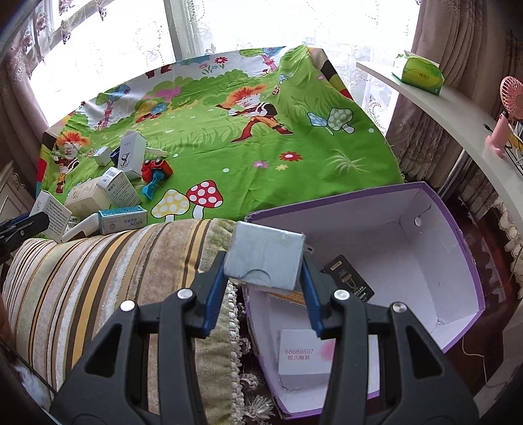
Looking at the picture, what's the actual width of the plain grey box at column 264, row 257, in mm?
40 mm
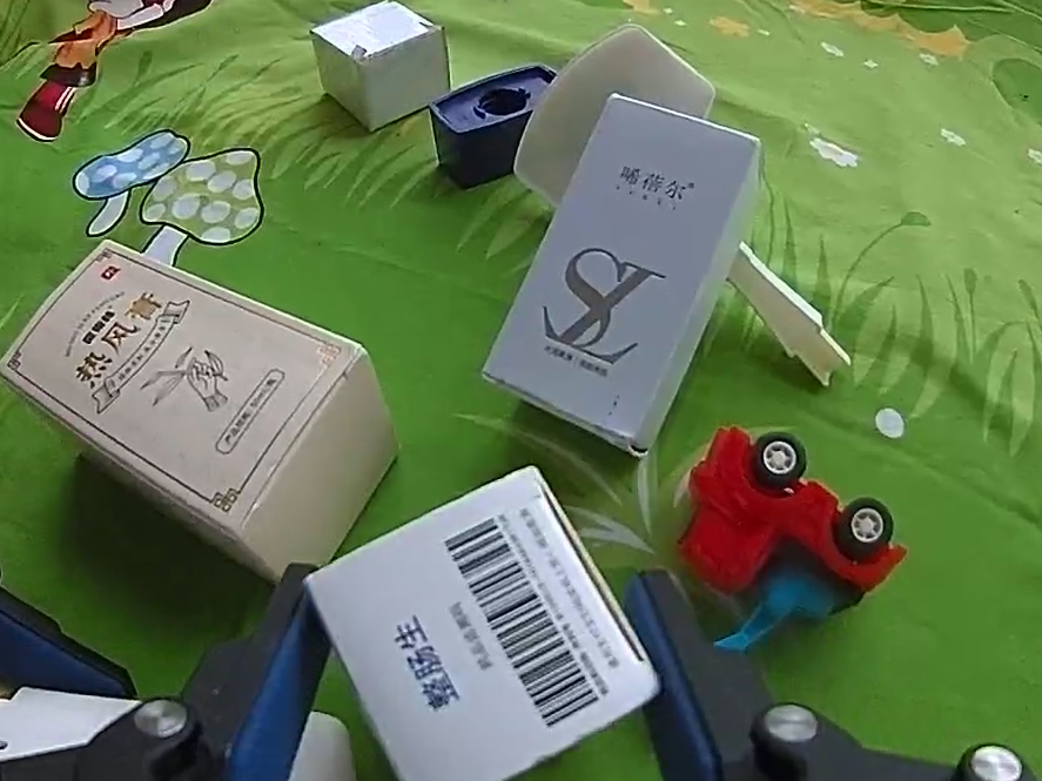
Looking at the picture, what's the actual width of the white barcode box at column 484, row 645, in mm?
38 mm
